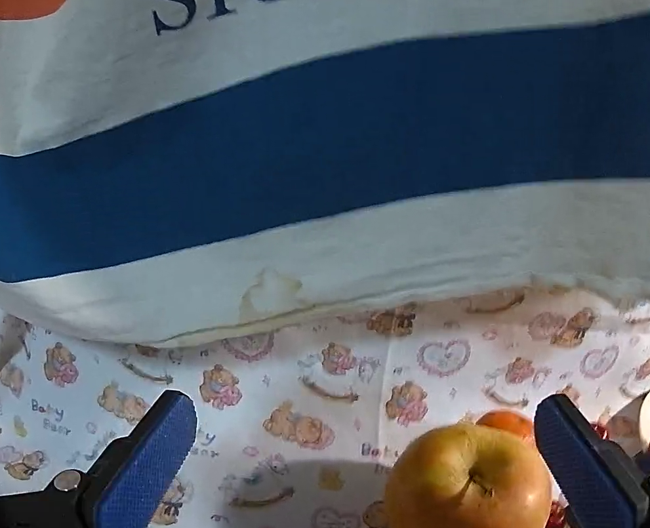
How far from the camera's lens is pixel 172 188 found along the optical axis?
16.1 centimetres

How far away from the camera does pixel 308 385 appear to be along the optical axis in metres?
0.263

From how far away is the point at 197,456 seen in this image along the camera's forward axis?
236 millimetres

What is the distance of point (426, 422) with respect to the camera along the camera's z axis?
26.2cm

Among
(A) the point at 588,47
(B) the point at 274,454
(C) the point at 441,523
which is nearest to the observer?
(A) the point at 588,47

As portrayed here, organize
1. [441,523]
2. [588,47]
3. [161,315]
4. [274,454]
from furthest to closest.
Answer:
[274,454]
[161,315]
[441,523]
[588,47]

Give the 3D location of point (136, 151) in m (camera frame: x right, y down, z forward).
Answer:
(-0.082, -0.048, 0.157)

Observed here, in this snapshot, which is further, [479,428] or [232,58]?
[479,428]

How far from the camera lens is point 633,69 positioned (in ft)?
0.330

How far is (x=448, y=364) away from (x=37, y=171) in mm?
267

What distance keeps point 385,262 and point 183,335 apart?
94mm

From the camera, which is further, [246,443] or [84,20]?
[246,443]

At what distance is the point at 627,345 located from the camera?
241 mm

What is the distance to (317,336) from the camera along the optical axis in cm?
25.3

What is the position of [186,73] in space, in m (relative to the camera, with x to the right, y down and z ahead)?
(-0.058, -0.078, 0.147)

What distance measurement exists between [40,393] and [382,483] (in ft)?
0.860

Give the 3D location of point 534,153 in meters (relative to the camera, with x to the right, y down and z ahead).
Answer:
(0.080, -0.044, 0.137)

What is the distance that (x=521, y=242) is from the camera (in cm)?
15.0

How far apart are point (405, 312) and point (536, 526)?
0.145 metres

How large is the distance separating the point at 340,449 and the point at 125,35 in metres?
0.263

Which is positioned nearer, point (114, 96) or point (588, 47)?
point (588, 47)

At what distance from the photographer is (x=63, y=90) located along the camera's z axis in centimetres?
14.0

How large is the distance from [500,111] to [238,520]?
9.70 inches
